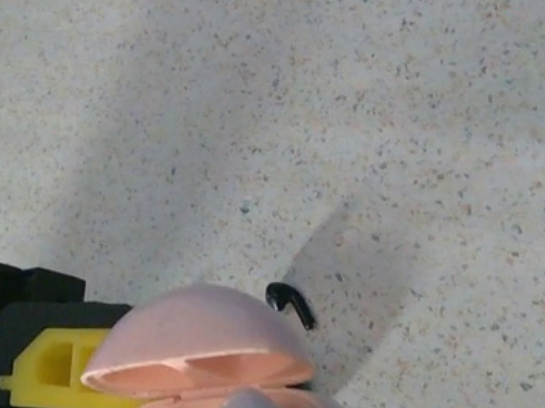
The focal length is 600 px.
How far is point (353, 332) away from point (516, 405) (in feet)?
0.258

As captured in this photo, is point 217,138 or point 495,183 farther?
point 217,138

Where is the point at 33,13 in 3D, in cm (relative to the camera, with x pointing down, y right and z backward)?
(-16.1, -20.3, -51.1)

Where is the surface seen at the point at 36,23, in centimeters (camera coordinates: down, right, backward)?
(-15.0, -19.8, -50.5)

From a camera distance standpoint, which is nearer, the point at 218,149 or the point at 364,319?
the point at 364,319

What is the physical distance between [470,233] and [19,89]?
39.4 centimetres

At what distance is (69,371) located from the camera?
139 millimetres

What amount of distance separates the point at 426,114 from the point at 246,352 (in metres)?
0.223

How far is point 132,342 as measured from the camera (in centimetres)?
10.4

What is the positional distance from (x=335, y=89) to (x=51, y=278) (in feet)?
0.642

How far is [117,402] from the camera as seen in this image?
0.128 m

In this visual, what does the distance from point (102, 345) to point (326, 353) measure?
203mm

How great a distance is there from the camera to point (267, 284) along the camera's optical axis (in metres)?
0.326

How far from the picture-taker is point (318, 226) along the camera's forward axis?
12.44 inches

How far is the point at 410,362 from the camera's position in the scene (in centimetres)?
27.5

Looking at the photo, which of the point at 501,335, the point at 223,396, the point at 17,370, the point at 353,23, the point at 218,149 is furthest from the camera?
the point at 218,149

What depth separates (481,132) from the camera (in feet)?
0.917

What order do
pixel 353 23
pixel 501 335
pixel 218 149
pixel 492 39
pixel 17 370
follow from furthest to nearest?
pixel 218 149 > pixel 353 23 > pixel 492 39 > pixel 501 335 > pixel 17 370

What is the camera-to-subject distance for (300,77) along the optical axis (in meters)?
0.341

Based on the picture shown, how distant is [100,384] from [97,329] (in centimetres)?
2.4

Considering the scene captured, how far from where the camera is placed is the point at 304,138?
331 mm

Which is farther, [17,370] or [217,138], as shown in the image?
[217,138]

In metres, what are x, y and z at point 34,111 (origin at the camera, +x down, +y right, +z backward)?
(-0.075, -0.193, -0.483)
